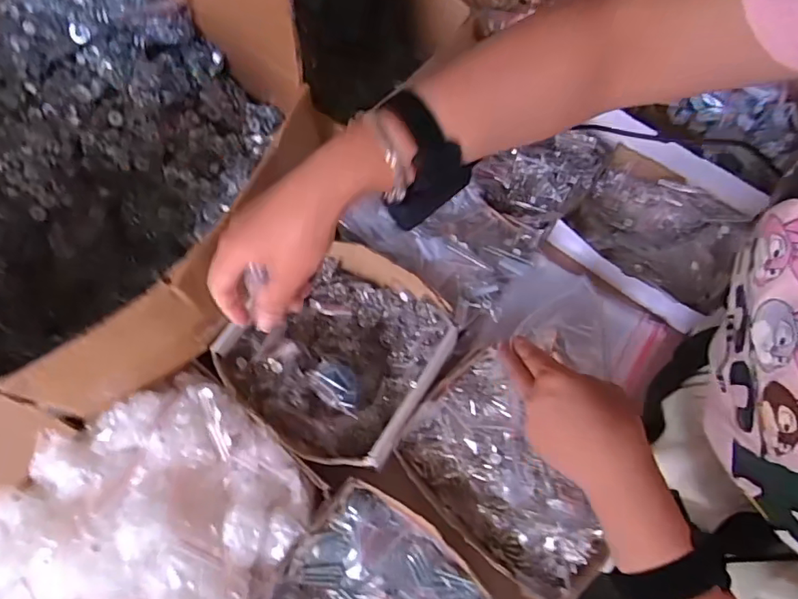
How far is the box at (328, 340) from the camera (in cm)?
57.9
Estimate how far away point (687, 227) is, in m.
0.621
